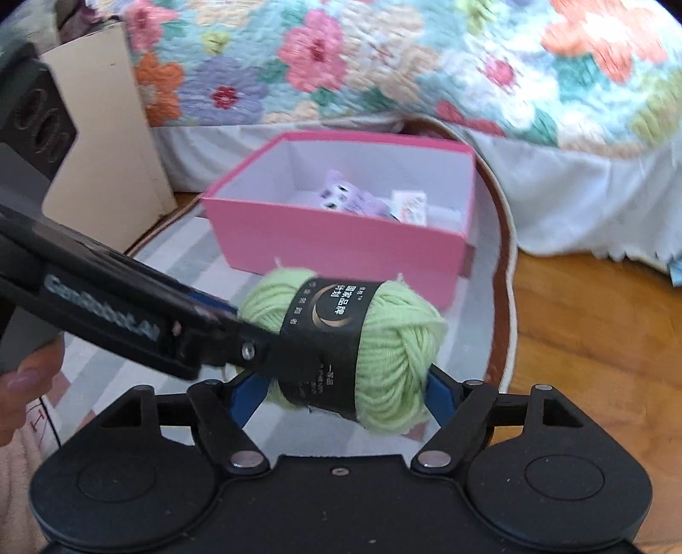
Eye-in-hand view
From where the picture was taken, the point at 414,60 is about 11.9 inches away.
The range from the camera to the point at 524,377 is 10.2 inches.
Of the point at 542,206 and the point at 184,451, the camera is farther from the point at 542,206.
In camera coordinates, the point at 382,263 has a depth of 11.2 inches.
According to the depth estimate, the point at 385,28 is 11.2 inches from the camera.
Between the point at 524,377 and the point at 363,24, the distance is 17.6 inches.
